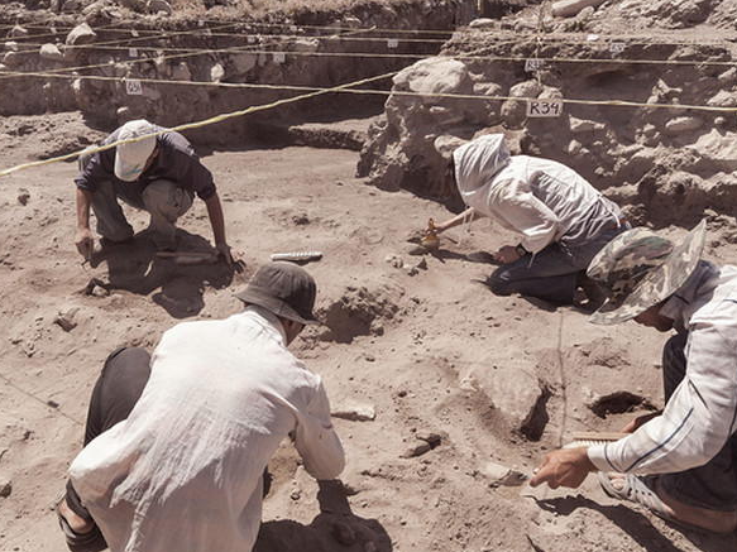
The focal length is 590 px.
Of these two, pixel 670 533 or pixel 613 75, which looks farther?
pixel 613 75

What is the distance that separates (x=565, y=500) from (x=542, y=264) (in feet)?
5.88

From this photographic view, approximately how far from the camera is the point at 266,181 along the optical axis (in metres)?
5.68

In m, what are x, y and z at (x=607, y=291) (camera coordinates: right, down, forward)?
(0.88, 0.05, 2.57)

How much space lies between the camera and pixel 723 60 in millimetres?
4989

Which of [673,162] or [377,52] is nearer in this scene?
[673,162]

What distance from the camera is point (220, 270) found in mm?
3891

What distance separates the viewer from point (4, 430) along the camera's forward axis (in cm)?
246

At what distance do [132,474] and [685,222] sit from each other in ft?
14.9

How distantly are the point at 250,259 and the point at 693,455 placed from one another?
268cm

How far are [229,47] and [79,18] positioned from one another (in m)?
2.31

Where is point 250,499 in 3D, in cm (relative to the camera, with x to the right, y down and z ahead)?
(-39, 70, 186)

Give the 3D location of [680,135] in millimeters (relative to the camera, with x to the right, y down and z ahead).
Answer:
(2238, -1075, 4997)

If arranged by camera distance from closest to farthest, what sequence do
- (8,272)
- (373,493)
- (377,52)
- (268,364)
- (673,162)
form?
(268,364) → (373,493) → (8,272) → (673,162) → (377,52)

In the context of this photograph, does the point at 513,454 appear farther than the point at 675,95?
No

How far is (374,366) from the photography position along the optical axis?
328 centimetres

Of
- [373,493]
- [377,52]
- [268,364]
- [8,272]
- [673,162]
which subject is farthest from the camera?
[377,52]

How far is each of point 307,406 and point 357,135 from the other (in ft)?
17.5

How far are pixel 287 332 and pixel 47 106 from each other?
6068mm

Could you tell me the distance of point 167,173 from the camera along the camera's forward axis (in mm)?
3800

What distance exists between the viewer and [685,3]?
19.5 feet

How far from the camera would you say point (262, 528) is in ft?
7.35

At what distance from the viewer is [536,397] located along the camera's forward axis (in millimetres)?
2967
